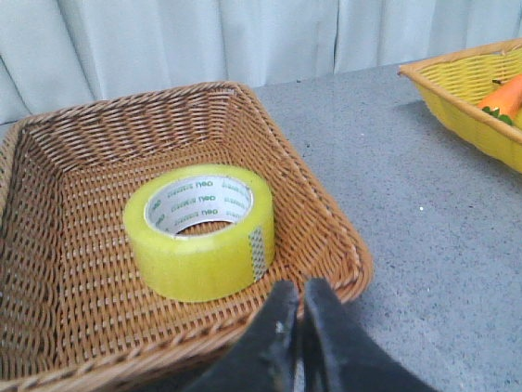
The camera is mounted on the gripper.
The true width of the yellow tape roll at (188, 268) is 10.1cm.
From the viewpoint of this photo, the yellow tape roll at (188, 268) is 31.0cm away.
